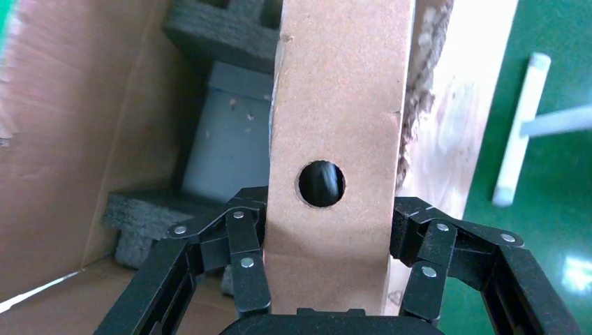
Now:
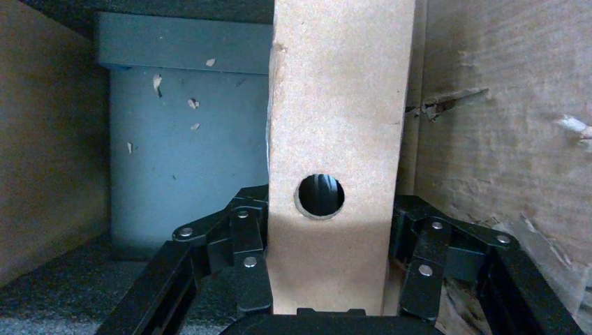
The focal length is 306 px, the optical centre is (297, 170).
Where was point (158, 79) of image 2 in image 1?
[234, 100]
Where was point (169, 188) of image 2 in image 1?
[224, 162]
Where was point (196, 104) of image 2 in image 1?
[252, 118]
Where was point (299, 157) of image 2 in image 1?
[301, 143]
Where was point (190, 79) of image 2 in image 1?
[252, 104]
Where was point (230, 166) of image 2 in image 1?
[262, 157]
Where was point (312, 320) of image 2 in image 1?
on the gripper
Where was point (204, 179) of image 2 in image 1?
[246, 161]
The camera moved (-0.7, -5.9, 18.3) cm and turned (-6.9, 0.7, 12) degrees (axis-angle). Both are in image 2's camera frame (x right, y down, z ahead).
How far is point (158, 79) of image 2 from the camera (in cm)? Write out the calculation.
Same point in image 1: (234, 100)
Lens distortion: small
Corrected for the turn = (234, 100) rotated by (6.9, -0.7, -12) degrees = (210, 76)
Parallax in x = 210 - 158 = 52 px
Pixels from centre = 210 - 297 = -87 px
Depth = (focal length · move right - pixels from centre · move ahead) / parallax = (306 · (-0.7) - (-87) · 18.3) / 52 = (-214.2 - (-1592.1)) / 52 = 1377.9 / 52 = 26.5 cm
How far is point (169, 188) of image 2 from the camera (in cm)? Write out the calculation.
Same point in image 1: (224, 162)
Lens distortion: small
Corrected for the turn = (224, 162) rotated by (6.9, -0.7, -12) degrees = (216, 141)
Parallax in x = 216 - 169 = 47 px
Pixels from centre = 216 - 297 = -81 px
Depth = (focal length · move right - pixels from centre · move ahead) / parallax = (306 · (-0.7) - (-81) · 18.3) / 47 = (-214.2 - (-1482.3)) / 47 = 1268.1 / 47 = 27.0 cm
